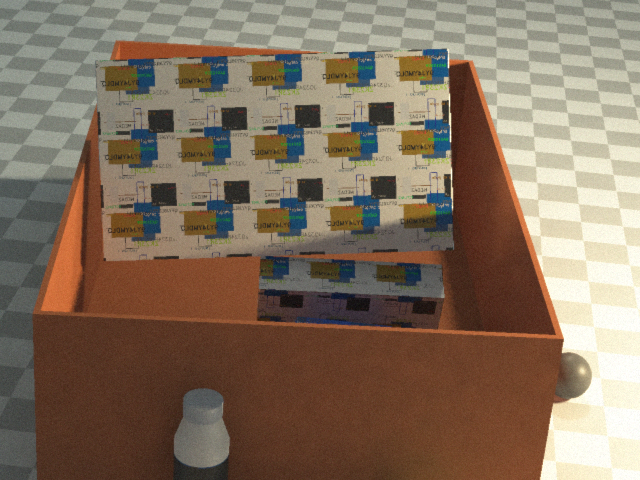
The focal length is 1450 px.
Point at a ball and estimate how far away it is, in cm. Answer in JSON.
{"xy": [573, 376], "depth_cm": 130.9}
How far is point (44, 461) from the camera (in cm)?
113.8
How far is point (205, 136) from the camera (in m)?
1.311
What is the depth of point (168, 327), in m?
1.084
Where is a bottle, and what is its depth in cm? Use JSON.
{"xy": [201, 438], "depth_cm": 108.2}
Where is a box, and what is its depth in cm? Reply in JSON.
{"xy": [350, 291], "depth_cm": 130.4}
